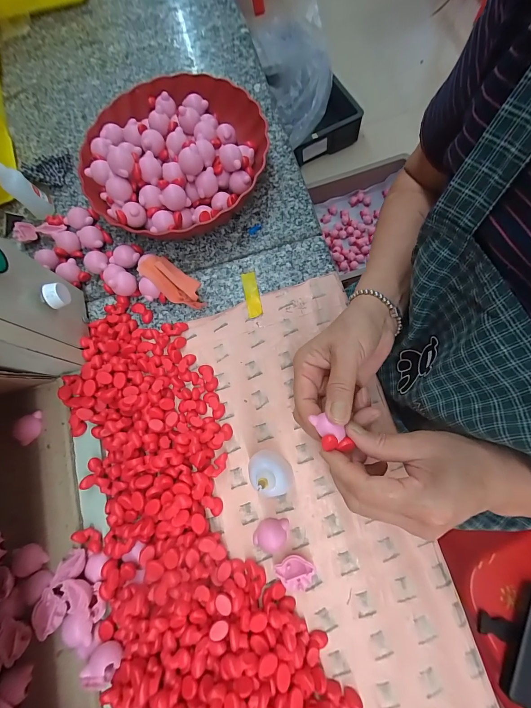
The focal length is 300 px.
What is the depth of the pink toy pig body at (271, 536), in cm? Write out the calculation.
Opposite edges: (271, 517), (271, 554)
Physical size ≈ 3.7 cm
Size in pixels = 554 - 517 = 37 px
Depth = focal length * physical size / size in pixels = 300 * 3.7 / 37 = 30.0 cm
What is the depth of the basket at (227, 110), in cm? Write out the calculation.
Opposite edges: (79, 154), (267, 154)
Physical size ≈ 24.6 cm
Size in pixels = 267 - 79 = 188 px
Depth = focal length * physical size / size in pixels = 300 * 24.6 / 188 = 39.3 cm
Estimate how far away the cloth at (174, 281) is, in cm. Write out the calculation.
Opposite edges: (139, 259), (204, 305)
Physical size ≈ 9.6 cm
Size in pixels = sqrt((204 - 139)^2 + (305 - 259)^2) = 80 px
Depth = focal length * physical size / size in pixels = 300 * 9.6 / 80 = 36.0 cm
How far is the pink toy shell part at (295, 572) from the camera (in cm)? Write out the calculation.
Opposite edges: (286, 556), (309, 587)
Physical size ≈ 3.7 cm
Size in pixels = sqrt((309 - 286)^2 + (587 - 556)^2) = 39 px
Depth = focal length * physical size / size in pixels = 300 * 3.7 / 39 = 28.5 cm
